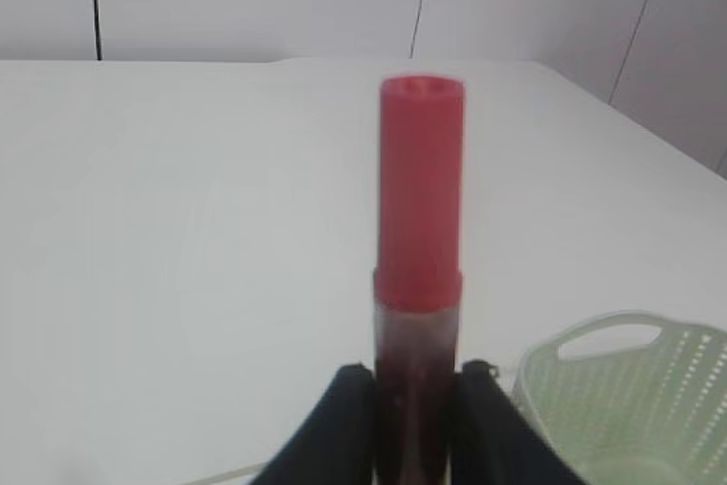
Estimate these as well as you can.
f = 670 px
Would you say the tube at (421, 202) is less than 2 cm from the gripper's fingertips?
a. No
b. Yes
a
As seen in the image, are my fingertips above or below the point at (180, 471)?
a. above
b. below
a
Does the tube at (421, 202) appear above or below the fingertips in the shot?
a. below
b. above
b
